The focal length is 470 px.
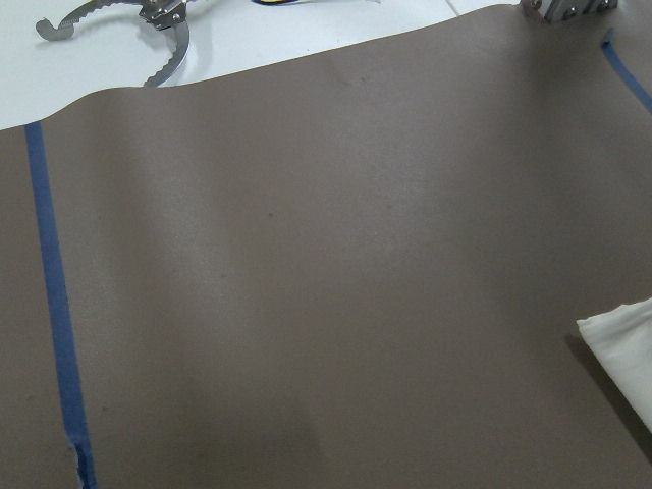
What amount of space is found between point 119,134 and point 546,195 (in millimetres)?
268

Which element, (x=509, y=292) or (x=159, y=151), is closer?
(x=509, y=292)

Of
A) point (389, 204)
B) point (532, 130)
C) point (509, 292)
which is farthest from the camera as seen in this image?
point (532, 130)

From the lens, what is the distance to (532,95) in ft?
1.077

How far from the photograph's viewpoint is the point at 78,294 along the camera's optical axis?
25.0cm

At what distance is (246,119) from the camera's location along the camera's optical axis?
0.309 metres

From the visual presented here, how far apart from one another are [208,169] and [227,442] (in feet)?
0.515

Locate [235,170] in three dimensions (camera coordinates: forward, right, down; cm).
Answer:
(29.0, -5.6, -4.7)

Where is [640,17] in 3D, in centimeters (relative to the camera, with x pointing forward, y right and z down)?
(37.1, 24.8, -18.1)

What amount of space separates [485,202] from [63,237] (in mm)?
245

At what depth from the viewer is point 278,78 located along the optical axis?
0.326 meters

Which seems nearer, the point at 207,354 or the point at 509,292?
the point at 207,354

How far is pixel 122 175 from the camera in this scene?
28.5cm

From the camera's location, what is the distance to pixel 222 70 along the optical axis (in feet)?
1.548

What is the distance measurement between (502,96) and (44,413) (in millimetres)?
331

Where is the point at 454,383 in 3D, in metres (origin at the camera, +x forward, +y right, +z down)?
(0.237, 0.064, 0.068)

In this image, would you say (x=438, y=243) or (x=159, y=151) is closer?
(x=438, y=243)

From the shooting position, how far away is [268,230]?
0.273 meters

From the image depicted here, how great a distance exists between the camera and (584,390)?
0.238 m

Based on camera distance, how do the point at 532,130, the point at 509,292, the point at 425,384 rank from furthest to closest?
the point at 532,130 > the point at 509,292 > the point at 425,384

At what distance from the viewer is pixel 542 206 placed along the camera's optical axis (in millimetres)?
287

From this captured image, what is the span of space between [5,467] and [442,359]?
21.1 cm

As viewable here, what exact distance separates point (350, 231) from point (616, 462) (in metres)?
0.174
